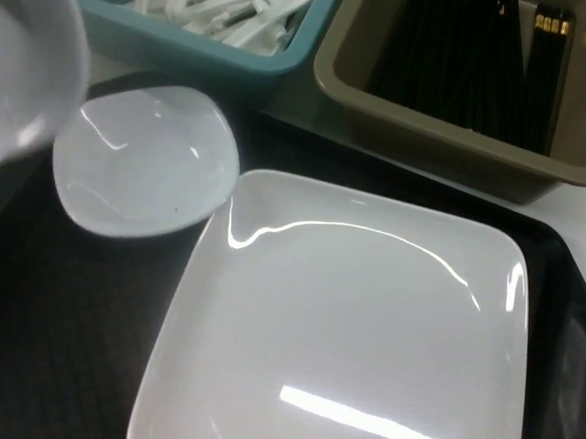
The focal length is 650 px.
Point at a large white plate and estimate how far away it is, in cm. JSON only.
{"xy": [343, 333], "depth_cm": 45.3}
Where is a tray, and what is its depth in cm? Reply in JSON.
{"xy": [35, 299], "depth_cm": 43.6}
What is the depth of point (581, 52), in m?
0.609
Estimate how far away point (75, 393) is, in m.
0.407
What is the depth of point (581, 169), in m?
0.455
